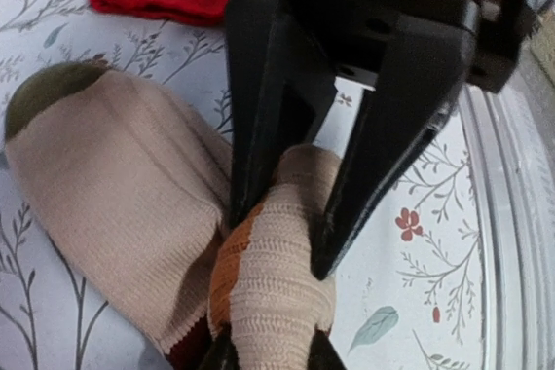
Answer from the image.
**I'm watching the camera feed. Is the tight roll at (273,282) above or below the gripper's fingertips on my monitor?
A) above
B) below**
A) above

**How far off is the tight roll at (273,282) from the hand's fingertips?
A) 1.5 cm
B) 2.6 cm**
B) 2.6 cm

